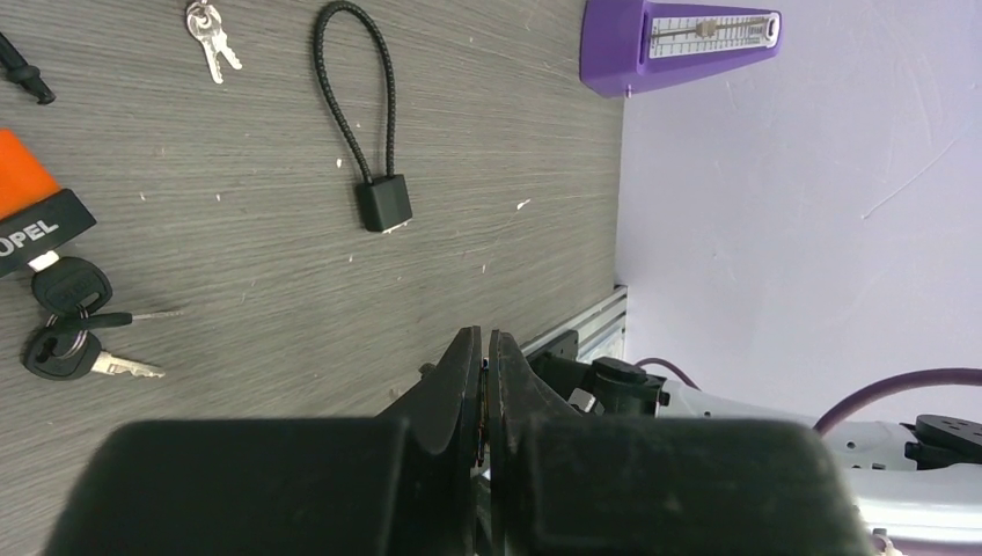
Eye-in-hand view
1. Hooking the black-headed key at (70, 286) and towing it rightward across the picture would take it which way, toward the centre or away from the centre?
toward the centre
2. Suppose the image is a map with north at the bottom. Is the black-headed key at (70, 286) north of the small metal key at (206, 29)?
yes
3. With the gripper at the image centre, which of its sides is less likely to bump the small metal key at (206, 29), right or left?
right
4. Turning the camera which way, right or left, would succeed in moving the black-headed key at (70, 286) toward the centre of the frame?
left
